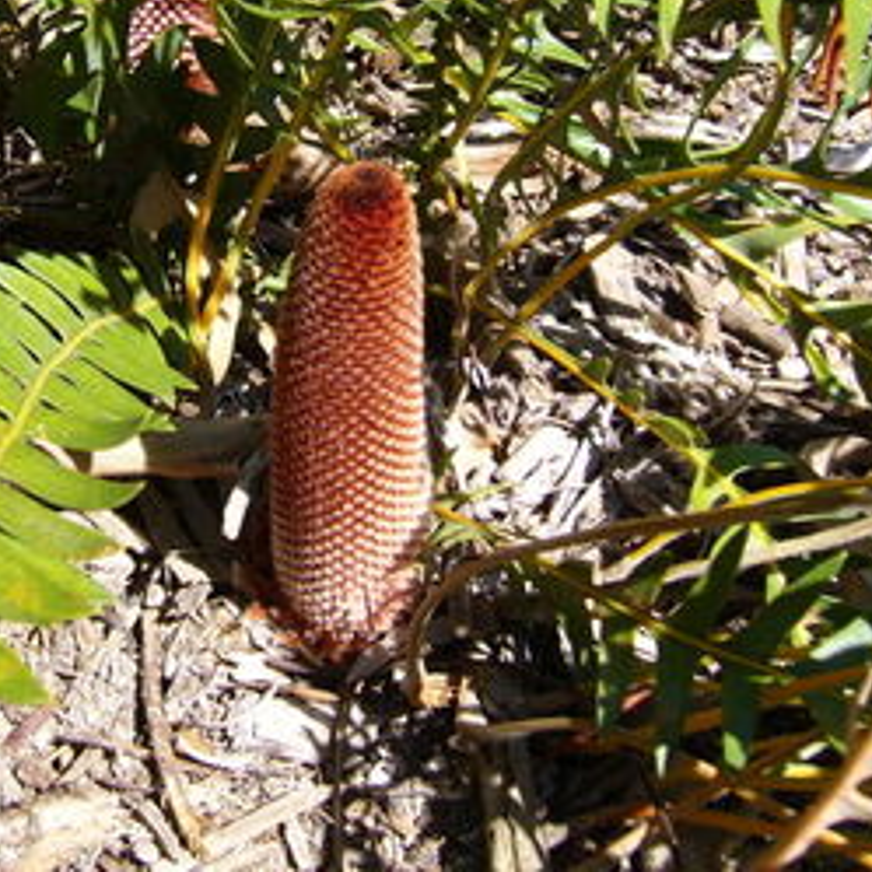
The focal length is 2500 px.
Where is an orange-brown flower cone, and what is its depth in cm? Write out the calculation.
Pixel: (351, 418)
Edges: (341, 660), (362, 162)
Apparent size = sqrt((362 - 341)**2 + (660 - 162)**2) = 498 px
True size ~ 14.6 cm
Distance = focal length * true size / apparent size = 2500 * 14.6 / 498 = 73.3 cm
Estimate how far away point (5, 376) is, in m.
0.705
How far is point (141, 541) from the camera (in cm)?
82.0
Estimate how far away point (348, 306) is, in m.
0.713
